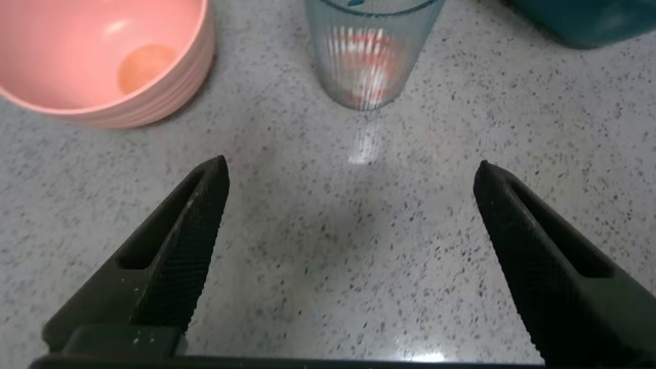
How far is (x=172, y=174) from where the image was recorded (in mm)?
253

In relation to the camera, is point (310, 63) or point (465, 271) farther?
point (310, 63)

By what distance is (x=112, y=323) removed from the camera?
0.062 meters

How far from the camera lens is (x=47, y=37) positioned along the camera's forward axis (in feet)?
0.783

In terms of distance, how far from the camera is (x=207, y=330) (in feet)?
0.724

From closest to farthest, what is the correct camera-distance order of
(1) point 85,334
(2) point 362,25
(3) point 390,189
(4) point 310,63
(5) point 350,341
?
(1) point 85,334
(2) point 362,25
(5) point 350,341
(3) point 390,189
(4) point 310,63

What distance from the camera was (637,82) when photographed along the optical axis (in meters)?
0.254

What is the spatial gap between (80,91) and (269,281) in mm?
203

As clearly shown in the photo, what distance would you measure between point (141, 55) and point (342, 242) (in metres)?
0.226

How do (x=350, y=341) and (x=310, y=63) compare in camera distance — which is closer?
(x=350, y=341)

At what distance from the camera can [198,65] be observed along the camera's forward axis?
0.714 ft

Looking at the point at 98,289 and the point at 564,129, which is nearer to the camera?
the point at 98,289

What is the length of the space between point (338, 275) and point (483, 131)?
0.500 feet

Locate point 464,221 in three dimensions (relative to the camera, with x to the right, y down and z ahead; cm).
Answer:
(10.1, 2.7, 23.2)

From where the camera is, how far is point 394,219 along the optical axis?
0.771ft

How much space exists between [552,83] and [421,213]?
15.1cm

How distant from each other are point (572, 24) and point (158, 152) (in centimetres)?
32.6

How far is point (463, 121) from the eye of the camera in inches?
9.95

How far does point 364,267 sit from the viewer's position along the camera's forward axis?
0.227 metres

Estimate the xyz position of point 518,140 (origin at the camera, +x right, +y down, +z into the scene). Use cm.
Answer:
(14.7, -3.2, 24.6)

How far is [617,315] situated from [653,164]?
0.252 meters

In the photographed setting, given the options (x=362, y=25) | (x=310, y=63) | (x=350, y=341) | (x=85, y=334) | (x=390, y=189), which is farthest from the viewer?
(x=310, y=63)

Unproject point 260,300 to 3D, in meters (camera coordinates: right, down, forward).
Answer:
(-0.041, 0.080, 0.225)
